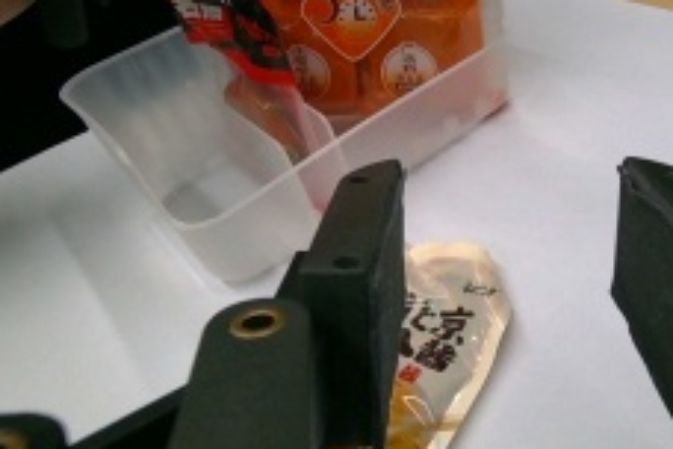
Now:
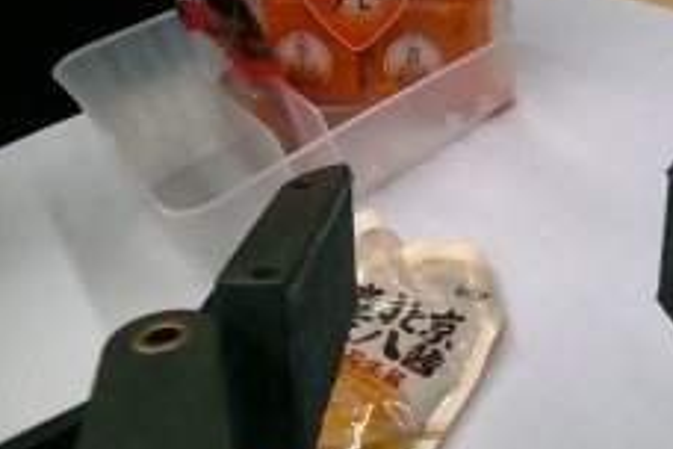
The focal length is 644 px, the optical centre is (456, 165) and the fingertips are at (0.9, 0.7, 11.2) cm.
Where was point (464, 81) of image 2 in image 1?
[460, 85]
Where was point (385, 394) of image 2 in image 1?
[401, 389]
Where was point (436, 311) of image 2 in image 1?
[446, 309]
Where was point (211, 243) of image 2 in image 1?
[224, 254]
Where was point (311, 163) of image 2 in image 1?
[318, 171]
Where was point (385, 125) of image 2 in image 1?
[386, 131]
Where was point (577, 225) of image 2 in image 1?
[575, 221]
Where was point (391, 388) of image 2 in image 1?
[407, 383]
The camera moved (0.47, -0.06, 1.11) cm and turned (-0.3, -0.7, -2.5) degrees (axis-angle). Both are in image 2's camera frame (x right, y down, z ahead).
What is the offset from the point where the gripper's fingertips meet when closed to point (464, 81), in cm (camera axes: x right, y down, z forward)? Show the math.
Match in image 1: (460, 85)
Lens distortion: small
Without the rotation = (460, 85) rotated by (0.3, 0.7, 2.5) degrees = (471, 82)
Disparity in x = 471 − 464 = 7 px, too small to triangulate
Estimated depth ≈ 36.2 cm
Right of the camera = (x − centre x) × depth ÷ focal length = (464 − 456) × 36.2 ÷ 644 = 0.4 cm
Down from the camera = (y − centre y) × depth ÷ focal length = (81 − 165) × 36.2 ÷ 644 = -4.7 cm
Offset = (right, down, depth) − fingertips = (0.4, -4.7, 36.2) − (0.9, 0.7, 11.2) = (-0.5, -5.4, 25.0) cm
Between the fingers? no
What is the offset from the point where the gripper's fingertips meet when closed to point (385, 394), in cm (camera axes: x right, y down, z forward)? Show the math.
Match in image 1: (401, 389)
Lens distortion: small, but there's too little parallax to triangulate reliably
Estimated depth ≈ 23.7 cm
Right of the camera = (x − centre x) × depth ÷ focal length = (385 − 456) × 23.7 ÷ 644 = -2.6 cm
Down from the camera = (y − centre y) × depth ÷ focal length = (394 − 165) × 23.7 ÷ 644 = 8.4 cm
Offset = (right, down, depth) − fingertips = (-2.6, 8.4, 23.7) − (0.9, 0.7, 11.2) = (-3.5, 7.7, 12.5) cm
Between the fingers? no
